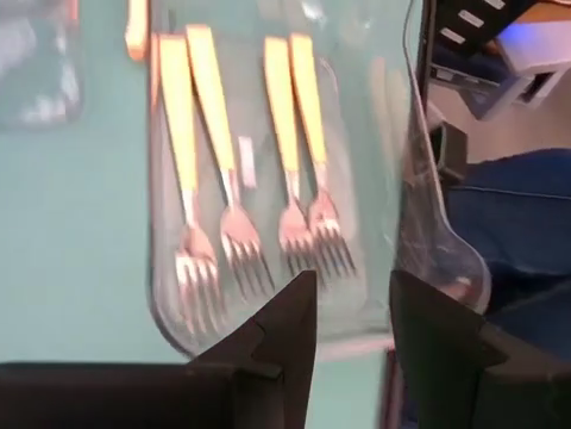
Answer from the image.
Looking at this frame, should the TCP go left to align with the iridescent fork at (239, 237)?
yes
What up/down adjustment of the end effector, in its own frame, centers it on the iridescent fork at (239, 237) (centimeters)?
down by 4.8
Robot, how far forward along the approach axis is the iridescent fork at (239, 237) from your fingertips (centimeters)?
14.9
